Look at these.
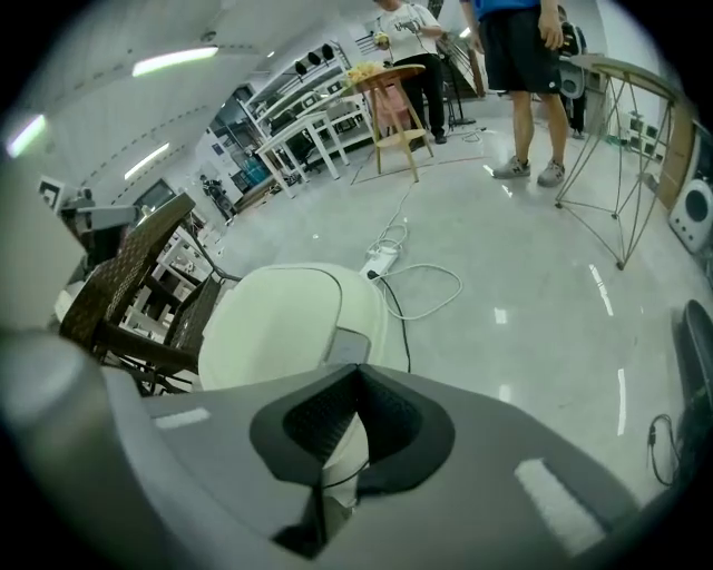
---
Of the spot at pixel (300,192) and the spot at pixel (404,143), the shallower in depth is the spot at pixel (404,143).
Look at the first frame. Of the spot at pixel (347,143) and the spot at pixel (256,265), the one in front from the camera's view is the spot at pixel (256,265).
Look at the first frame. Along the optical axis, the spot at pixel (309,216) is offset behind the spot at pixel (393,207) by 45 centimetres.
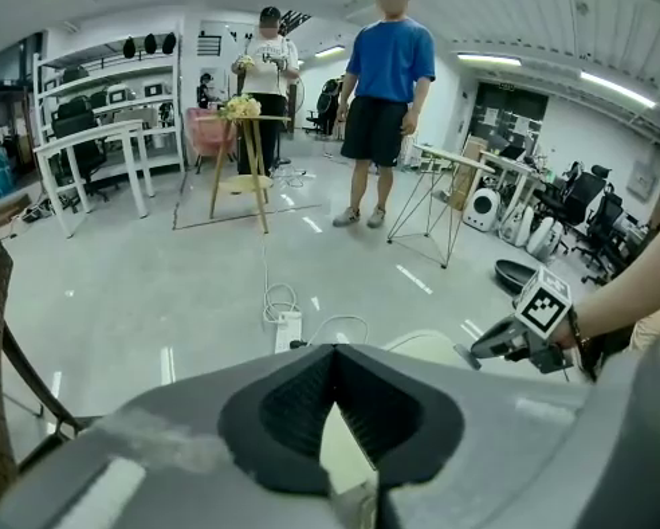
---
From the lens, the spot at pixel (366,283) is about 104 centimetres away.
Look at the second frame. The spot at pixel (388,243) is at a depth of 137 centimetres.
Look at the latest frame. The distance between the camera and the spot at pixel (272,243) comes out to 122 centimetres.
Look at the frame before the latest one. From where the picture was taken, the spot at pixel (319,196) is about 163 centimetres away.
